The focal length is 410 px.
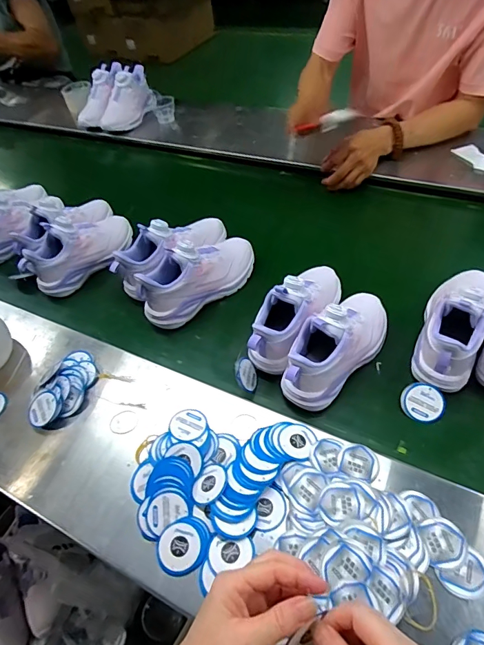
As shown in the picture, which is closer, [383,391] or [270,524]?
[270,524]

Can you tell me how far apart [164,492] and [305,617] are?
207 mm

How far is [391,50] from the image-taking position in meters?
0.87

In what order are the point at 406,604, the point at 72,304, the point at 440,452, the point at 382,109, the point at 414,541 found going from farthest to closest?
1. the point at 382,109
2. the point at 72,304
3. the point at 440,452
4. the point at 414,541
5. the point at 406,604

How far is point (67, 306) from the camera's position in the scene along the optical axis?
75.7 centimetres

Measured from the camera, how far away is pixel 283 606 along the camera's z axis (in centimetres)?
30.7

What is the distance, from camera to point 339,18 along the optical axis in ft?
2.86

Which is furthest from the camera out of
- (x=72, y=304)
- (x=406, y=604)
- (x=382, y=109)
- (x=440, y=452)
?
(x=382, y=109)

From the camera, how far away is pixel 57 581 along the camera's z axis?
64.6 cm

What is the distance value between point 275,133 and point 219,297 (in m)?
0.53

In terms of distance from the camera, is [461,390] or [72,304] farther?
[72,304]

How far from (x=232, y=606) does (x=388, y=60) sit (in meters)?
1.03

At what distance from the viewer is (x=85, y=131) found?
3.603 ft

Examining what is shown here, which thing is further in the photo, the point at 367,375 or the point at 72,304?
the point at 72,304

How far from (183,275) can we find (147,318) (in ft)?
0.31

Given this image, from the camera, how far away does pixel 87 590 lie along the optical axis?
0.67m

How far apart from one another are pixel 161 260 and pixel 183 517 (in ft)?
1.27

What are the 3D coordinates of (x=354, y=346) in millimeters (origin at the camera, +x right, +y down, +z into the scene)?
(150, 32, 549)

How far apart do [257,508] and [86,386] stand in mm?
293

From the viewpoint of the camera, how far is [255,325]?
0.54 m

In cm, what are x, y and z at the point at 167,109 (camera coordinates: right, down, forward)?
(-19.3, -55.4, 106.9)

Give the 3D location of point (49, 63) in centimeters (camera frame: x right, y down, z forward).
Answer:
(-66.8, -90.0, 143.2)

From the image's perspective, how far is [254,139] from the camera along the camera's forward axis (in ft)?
3.23
